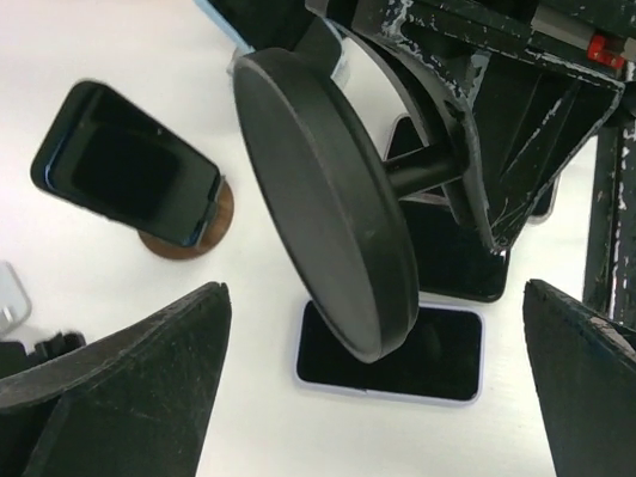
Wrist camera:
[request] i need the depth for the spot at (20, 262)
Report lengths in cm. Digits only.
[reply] 52.5
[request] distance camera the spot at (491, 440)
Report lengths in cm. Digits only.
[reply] 38.1
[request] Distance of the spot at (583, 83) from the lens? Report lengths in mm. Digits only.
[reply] 174
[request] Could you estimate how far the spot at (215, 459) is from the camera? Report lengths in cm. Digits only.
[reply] 43.0
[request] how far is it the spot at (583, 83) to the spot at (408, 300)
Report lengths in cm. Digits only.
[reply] 10.3
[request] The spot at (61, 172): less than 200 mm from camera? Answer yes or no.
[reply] no
